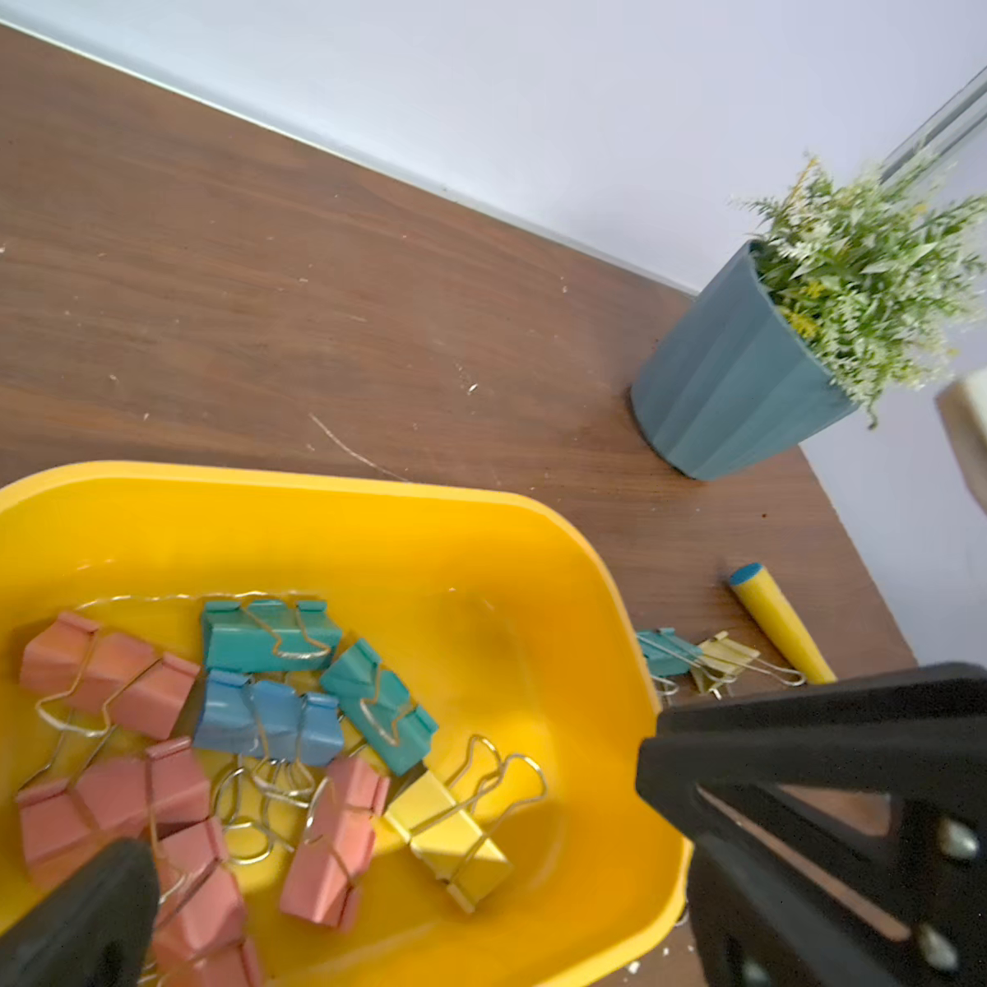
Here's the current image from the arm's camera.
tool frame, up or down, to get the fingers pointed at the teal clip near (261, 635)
down

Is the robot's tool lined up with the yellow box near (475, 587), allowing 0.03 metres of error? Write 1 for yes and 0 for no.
0

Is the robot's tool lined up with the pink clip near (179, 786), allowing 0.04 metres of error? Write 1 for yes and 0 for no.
0

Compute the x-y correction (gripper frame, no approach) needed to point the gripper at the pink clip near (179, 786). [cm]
7.9 left and 6.7 down

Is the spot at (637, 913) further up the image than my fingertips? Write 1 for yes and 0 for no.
0

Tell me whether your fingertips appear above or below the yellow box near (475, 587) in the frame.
below

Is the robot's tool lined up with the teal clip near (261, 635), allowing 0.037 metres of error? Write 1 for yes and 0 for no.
0

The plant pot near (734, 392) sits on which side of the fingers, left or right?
right

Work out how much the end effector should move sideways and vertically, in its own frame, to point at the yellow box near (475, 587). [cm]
3.2 right and 6.7 down

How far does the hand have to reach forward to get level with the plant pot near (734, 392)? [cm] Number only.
31.8

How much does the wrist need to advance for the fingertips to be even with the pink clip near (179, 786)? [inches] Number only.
2.7

